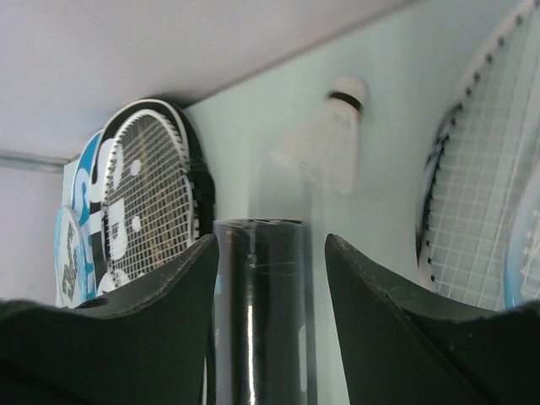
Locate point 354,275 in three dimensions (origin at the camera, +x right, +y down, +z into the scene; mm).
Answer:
(23, 20, 95)

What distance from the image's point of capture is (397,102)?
0.720ft

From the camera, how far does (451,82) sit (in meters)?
0.198

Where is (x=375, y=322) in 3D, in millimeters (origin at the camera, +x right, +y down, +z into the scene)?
(23, 27, 76)

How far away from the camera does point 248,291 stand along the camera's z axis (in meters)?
0.220

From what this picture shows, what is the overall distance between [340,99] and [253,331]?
7.01 inches

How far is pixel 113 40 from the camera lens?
279mm

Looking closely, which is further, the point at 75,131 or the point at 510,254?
the point at 75,131

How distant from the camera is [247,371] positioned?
0.714ft

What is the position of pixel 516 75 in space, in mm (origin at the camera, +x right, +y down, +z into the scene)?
(129, -68, 173)

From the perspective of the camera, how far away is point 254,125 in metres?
0.312

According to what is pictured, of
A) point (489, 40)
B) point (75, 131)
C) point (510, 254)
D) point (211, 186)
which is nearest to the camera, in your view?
point (510, 254)

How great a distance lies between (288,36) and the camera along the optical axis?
0.277 metres

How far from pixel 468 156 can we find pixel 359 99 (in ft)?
0.287

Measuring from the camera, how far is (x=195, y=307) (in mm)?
104

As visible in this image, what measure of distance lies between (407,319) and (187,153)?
313mm

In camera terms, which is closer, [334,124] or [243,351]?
[243,351]

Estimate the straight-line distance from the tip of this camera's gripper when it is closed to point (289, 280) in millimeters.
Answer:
88

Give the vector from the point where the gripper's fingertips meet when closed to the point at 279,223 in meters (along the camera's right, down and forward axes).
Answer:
(0.005, -0.004, 0.076)

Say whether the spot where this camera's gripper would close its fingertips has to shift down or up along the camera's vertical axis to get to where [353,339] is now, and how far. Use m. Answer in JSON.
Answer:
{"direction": "down", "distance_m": 0.022}

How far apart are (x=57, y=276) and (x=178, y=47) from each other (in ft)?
1.848

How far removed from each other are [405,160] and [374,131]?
0.105 ft

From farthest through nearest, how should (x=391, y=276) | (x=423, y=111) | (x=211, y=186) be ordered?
(x=211, y=186) → (x=423, y=111) → (x=391, y=276)

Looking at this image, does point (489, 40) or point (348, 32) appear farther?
point (348, 32)

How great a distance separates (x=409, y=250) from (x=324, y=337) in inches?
3.55

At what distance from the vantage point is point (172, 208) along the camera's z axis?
0.344 metres

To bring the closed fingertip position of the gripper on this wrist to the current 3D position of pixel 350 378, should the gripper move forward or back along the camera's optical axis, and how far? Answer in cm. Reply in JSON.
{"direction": "back", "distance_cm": 5.0}
